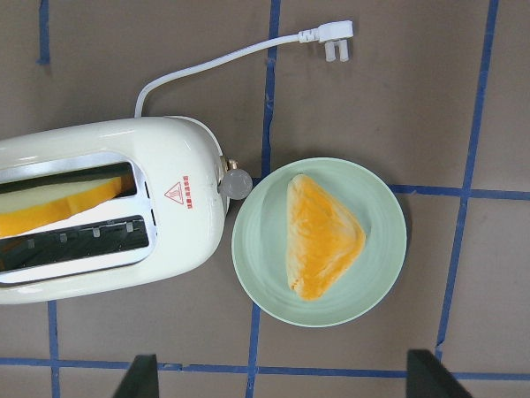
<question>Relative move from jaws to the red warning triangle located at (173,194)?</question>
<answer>Left 7.0 cm; up 5.8 cm; forward 15.5 cm</answer>
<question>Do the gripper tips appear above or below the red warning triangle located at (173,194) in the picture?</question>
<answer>Below</answer>
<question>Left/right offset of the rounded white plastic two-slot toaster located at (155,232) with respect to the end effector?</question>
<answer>Left 8.5 cm</answer>
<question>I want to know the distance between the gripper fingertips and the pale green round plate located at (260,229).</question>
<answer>31.8 cm</answer>
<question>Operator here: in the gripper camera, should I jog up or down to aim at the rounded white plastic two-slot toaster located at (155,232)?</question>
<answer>Up</answer>
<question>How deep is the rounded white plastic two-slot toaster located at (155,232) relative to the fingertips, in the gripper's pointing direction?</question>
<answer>16.2 cm</answer>
